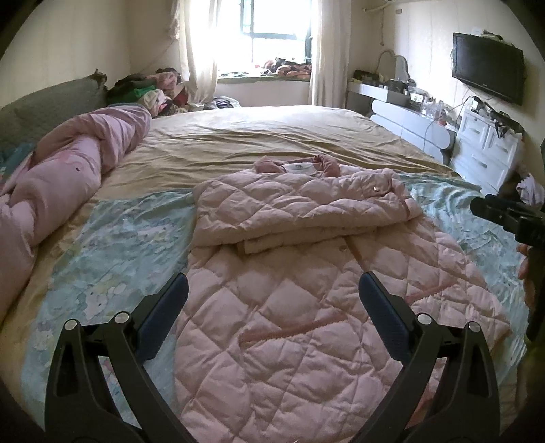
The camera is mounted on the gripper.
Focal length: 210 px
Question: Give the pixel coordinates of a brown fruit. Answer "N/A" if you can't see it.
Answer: N/A

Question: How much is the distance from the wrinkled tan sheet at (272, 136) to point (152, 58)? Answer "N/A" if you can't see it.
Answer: The direct distance between the wrinkled tan sheet at (272, 136) and point (152, 58) works out to 2.439 m.

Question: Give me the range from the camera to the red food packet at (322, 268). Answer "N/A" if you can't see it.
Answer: N/A

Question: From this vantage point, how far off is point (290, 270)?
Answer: Point (290, 270) sits 0.322 m from the camera.

